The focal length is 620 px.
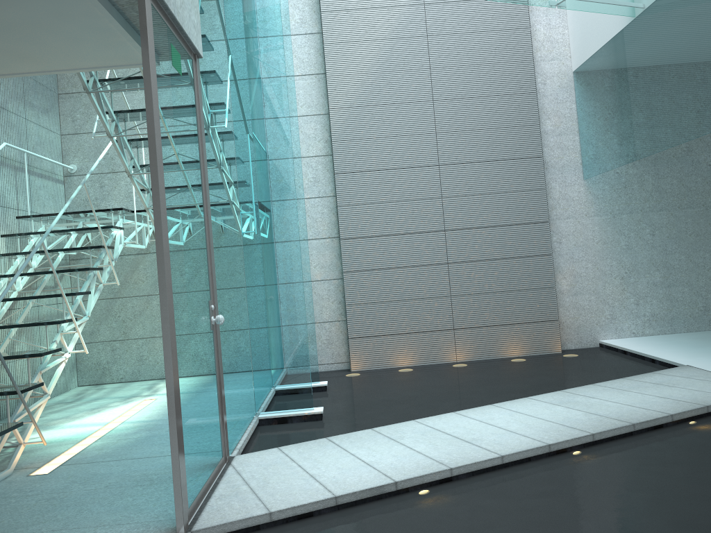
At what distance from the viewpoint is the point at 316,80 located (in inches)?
237

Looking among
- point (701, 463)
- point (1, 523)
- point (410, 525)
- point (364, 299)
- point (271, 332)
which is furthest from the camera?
point (364, 299)

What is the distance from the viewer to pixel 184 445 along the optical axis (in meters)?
2.34

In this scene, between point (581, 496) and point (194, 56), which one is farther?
point (194, 56)

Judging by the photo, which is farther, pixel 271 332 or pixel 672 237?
pixel 672 237

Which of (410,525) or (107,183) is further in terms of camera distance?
(107,183)

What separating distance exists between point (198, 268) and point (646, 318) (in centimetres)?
480

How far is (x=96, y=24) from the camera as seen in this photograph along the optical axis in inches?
101

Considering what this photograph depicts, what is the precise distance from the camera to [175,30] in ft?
8.98

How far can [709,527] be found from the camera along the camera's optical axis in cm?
205

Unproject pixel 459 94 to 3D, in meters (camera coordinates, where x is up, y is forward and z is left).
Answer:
(1.44, 5.85, -0.99)

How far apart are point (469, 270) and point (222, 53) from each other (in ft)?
10.0

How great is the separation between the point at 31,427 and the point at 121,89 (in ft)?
6.58

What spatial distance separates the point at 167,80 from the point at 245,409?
6.59 ft

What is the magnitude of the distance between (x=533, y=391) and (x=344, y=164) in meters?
2.72

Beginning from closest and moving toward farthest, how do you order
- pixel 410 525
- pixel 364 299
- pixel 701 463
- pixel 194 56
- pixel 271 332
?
pixel 410 525 < pixel 701 463 < pixel 194 56 < pixel 271 332 < pixel 364 299

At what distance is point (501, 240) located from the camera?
19.1 ft

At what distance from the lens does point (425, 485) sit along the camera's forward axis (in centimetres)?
263

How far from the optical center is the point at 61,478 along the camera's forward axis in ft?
9.87

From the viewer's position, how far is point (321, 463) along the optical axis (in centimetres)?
290

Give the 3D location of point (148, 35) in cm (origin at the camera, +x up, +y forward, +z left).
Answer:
(78, 229, 77)

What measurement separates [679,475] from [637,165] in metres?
4.18

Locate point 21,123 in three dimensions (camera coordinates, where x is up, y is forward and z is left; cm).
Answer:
(104, 522, 283)
